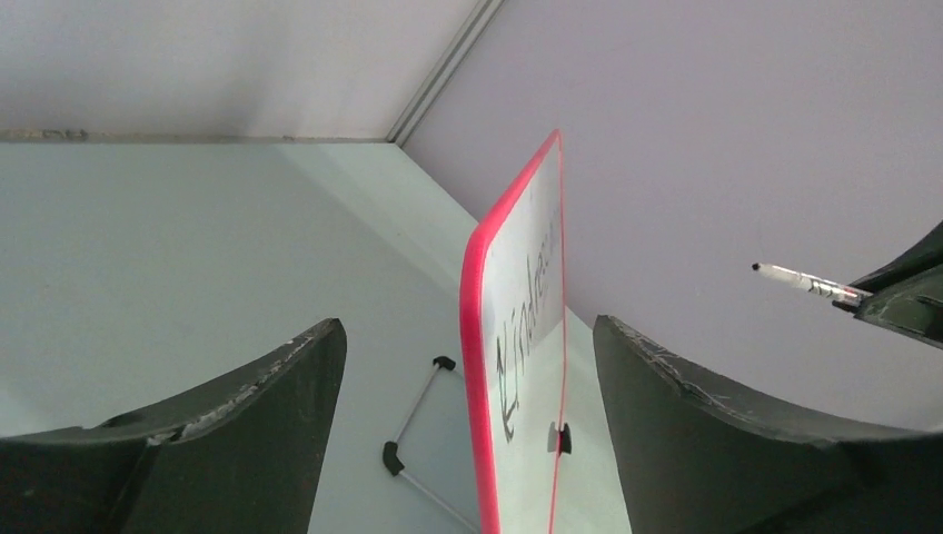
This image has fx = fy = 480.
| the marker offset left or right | right by 8.7 inches |
